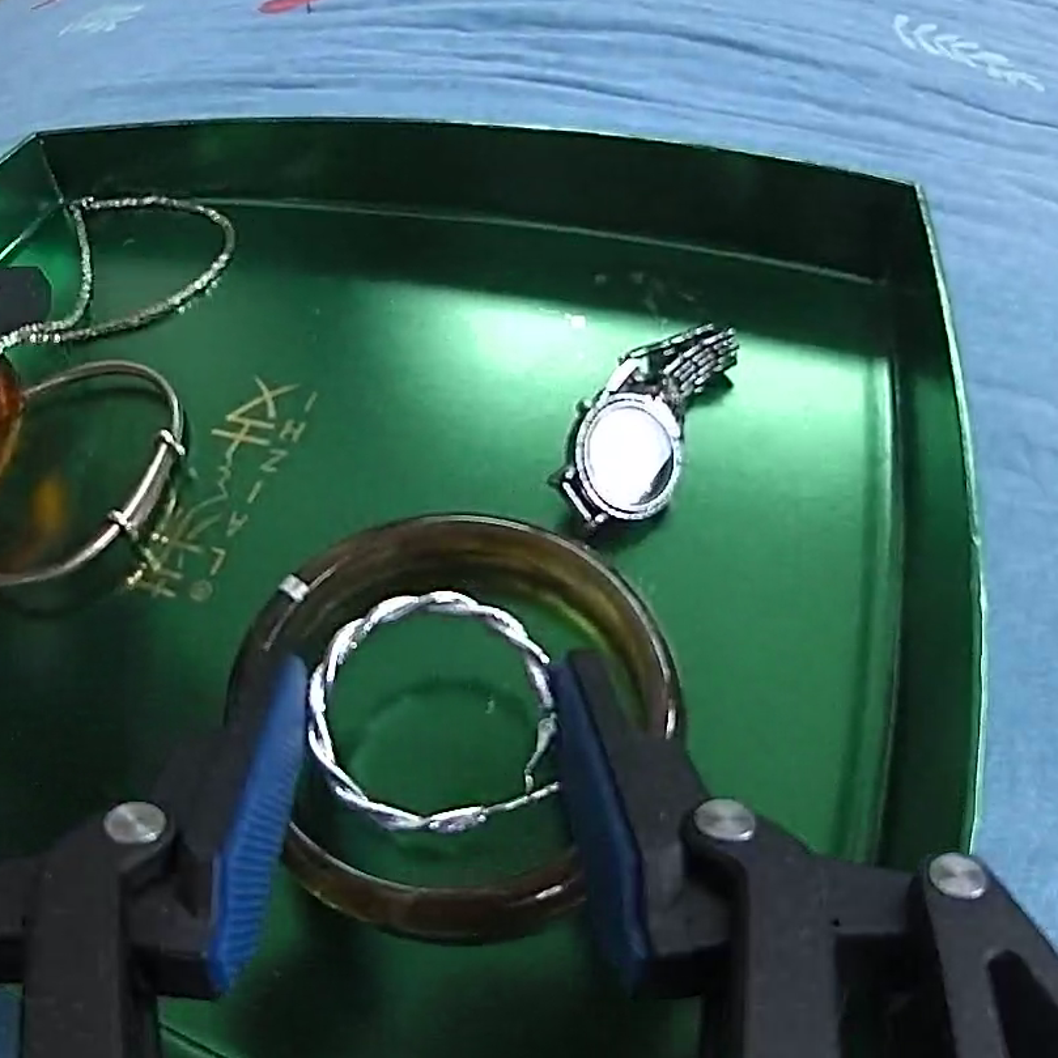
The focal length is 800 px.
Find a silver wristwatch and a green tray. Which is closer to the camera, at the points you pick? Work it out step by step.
Silver wristwatch: pixel (619, 471), depth ~ 15.0 cm
Green tray: pixel (400, 341), depth ~ 19.8 cm
Compare the depths: 15.0 < 19.8
Closer: silver wristwatch
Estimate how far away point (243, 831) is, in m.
0.074
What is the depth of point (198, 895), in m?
0.065
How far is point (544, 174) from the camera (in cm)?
20.7
